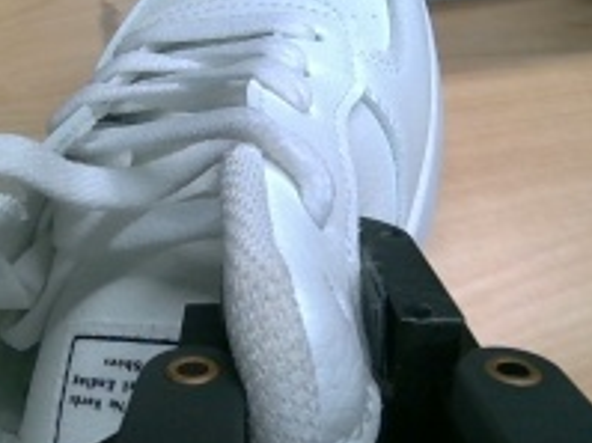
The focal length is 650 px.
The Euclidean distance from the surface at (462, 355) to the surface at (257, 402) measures 3 cm.
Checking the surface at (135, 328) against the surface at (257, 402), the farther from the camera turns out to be the surface at (135, 328).
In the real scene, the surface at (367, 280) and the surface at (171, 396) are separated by 4 cm, point to point.
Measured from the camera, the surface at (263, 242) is 8 cm away.
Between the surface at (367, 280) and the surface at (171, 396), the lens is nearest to the surface at (171, 396).
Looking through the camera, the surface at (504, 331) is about 23 cm away.
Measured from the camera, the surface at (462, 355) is 8 cm away.
